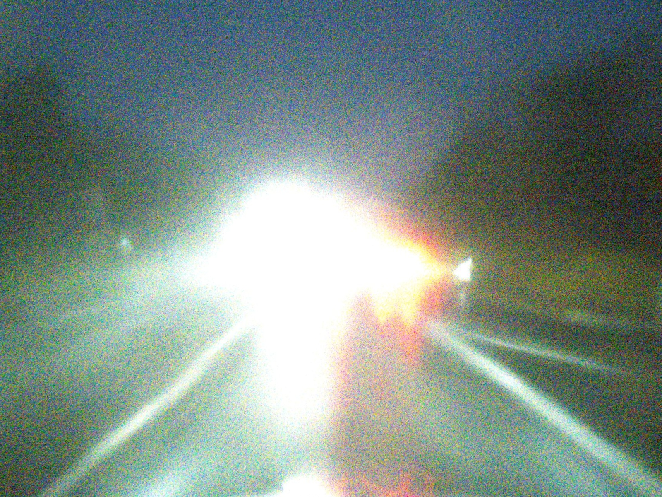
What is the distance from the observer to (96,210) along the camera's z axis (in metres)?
32.5

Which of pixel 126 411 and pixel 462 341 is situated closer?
pixel 126 411

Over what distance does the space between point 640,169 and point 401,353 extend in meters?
17.4

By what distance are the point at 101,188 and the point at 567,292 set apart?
71.5ft

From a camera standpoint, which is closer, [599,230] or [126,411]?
[126,411]

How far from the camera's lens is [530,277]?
31211mm

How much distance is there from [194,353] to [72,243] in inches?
1674

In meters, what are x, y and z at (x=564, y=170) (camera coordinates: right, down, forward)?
(12.05, -3.82, 34.07)

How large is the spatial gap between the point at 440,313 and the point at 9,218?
132 ft

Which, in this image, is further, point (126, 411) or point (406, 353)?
point (406, 353)

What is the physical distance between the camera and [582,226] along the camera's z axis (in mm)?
31017

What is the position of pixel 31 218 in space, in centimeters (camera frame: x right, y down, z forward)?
(-2090, -198, 4742)

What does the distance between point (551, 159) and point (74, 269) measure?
23409 mm

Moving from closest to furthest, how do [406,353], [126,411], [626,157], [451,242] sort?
[126,411] → [406,353] → [626,157] → [451,242]

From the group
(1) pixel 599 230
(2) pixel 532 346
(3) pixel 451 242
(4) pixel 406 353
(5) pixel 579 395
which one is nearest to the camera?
(5) pixel 579 395

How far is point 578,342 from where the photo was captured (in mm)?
10299

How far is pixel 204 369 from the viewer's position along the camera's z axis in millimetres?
7965

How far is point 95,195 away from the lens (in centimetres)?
3259

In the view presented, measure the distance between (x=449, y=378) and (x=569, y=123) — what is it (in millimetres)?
30444

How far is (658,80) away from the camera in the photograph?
2150 cm

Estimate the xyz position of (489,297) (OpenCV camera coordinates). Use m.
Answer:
(7.75, 2.31, 32.38)

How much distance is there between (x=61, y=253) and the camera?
47.5m

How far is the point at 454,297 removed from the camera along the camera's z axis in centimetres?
3241
